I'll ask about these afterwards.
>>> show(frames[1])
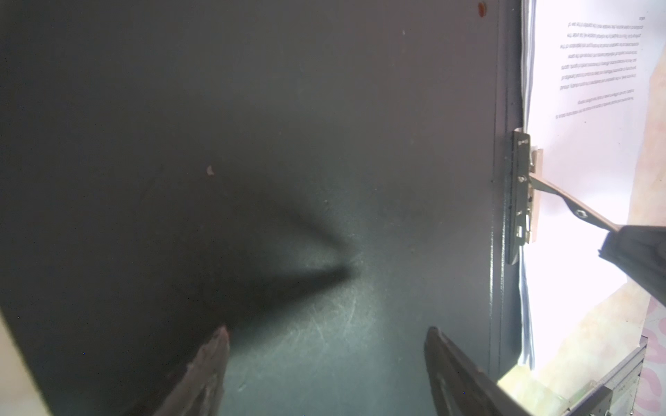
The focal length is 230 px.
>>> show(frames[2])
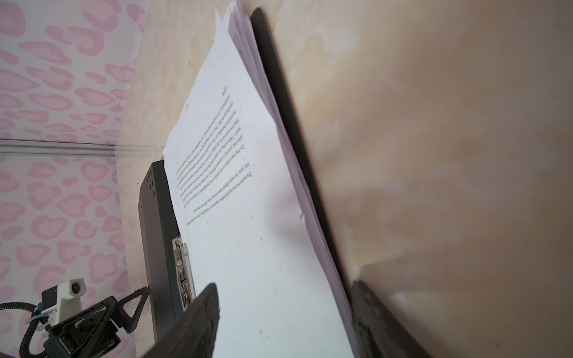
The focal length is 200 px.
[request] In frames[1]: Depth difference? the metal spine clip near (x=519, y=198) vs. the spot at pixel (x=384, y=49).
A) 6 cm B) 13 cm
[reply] A
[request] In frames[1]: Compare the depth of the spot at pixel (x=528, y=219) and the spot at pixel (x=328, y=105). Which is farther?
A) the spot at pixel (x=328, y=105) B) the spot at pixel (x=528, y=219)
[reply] B
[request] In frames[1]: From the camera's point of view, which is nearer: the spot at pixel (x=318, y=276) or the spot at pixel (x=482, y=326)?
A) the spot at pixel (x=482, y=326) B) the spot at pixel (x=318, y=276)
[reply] B
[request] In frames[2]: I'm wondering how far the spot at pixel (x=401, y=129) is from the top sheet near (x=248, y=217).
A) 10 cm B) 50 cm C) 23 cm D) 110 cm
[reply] A
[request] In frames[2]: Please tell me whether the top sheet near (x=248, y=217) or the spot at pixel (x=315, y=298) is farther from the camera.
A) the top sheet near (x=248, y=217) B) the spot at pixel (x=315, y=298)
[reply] A
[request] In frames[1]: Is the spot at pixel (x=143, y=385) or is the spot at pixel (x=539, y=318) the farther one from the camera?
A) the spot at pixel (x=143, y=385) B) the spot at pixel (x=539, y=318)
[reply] B
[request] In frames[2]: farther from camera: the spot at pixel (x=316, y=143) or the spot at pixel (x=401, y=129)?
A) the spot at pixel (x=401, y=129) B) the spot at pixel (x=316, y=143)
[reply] B
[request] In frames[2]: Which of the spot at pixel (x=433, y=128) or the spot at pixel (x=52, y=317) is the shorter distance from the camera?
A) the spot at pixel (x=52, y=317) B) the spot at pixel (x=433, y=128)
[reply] B
